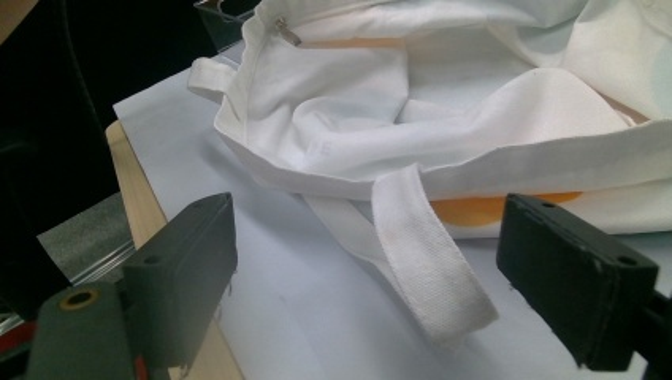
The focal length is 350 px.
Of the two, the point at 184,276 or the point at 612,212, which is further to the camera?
the point at 612,212

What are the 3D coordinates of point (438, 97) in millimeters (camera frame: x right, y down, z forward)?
(87, -78, 293)

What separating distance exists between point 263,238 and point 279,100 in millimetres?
122

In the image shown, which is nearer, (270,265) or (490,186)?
(490,186)

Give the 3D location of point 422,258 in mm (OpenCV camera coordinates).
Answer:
(30, 24, 118)

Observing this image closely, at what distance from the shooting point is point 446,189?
0.597ft

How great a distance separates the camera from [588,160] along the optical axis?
158 millimetres

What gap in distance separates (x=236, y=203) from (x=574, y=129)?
0.767ft

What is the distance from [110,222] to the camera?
1250mm

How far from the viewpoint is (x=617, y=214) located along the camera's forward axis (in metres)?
0.17

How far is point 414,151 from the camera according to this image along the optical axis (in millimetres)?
215

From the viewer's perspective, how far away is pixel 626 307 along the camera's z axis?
60 mm

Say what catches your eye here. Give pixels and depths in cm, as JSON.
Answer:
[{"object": "bag strap", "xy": [428, 262], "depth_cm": 11.6}]

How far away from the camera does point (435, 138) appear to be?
0.21m

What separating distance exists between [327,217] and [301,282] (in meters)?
0.05

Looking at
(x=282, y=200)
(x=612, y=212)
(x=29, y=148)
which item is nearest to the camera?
(x=612, y=212)

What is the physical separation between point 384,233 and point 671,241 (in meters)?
0.15

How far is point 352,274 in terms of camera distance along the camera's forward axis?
198 mm
